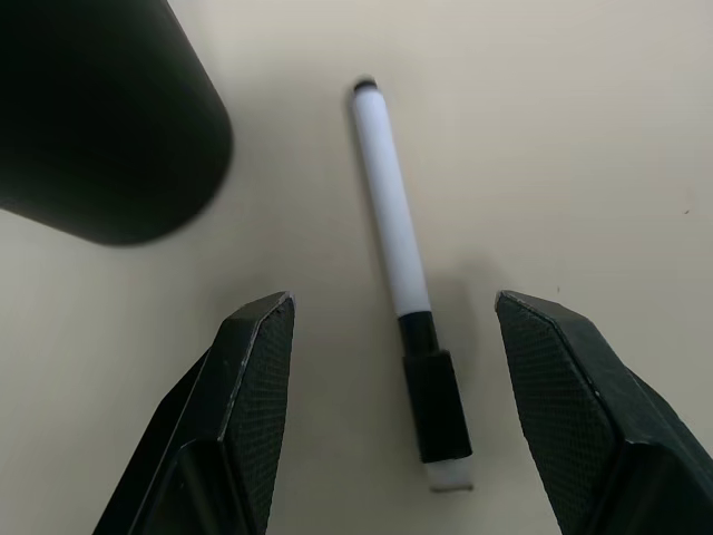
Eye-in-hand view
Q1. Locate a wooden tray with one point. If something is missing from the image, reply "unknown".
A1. unknown

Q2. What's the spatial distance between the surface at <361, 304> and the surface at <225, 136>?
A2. Best guess: 0.062 m.

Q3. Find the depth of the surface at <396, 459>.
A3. It's 0.100 m away.

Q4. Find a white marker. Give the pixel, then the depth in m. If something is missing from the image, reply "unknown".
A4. <399, 279>, 0.113 m

